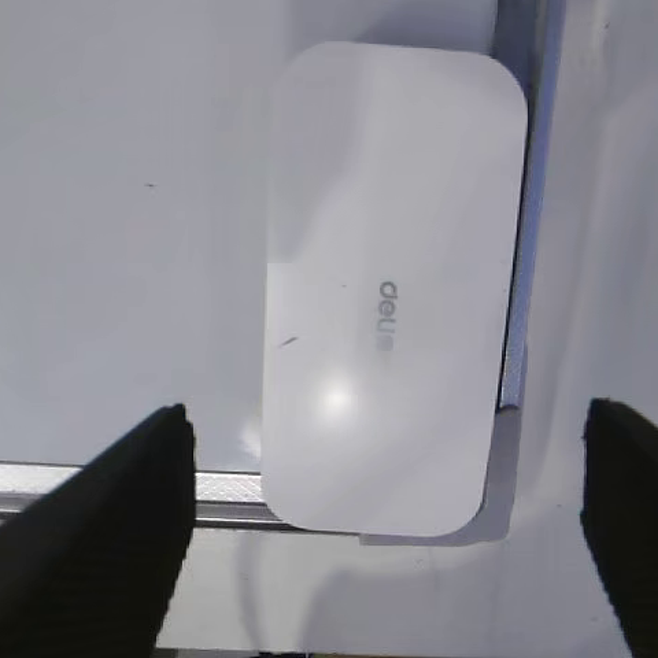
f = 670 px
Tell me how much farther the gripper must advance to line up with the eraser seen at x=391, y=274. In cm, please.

Roughly 5.6 centimetres.

